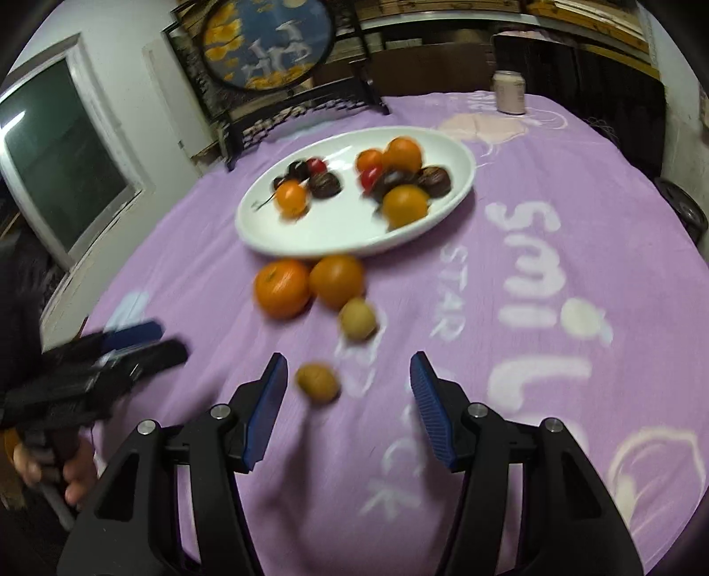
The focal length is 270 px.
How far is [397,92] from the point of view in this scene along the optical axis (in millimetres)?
981

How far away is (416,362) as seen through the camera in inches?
4.48

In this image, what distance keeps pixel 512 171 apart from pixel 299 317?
0.899 ft

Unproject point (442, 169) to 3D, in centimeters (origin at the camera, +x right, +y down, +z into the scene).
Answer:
(8.6, -11.3, 22.9)

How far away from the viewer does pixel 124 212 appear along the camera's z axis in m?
0.944

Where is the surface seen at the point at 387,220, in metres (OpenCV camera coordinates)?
(0.029, -0.055, 0.210)

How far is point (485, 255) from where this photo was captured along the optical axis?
189 millimetres

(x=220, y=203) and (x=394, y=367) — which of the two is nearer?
(x=394, y=367)

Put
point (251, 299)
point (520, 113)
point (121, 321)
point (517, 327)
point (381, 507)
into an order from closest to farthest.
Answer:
point (381, 507)
point (517, 327)
point (251, 299)
point (121, 321)
point (520, 113)

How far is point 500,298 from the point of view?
16.2 cm

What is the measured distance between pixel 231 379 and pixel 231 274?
12.1 cm

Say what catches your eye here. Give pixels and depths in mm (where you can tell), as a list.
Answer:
- drink can (509, 94): 350 mm
- oranges (337, 281): 176 mm
- white plate (318, 230): 254 mm
- round painted screen (271, 45)

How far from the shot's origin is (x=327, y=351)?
0.175 meters

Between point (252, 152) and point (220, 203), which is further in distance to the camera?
point (252, 152)

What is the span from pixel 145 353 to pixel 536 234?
288 millimetres

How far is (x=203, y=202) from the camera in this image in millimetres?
435

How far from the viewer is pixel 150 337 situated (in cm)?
18.3

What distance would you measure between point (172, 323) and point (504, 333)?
290mm
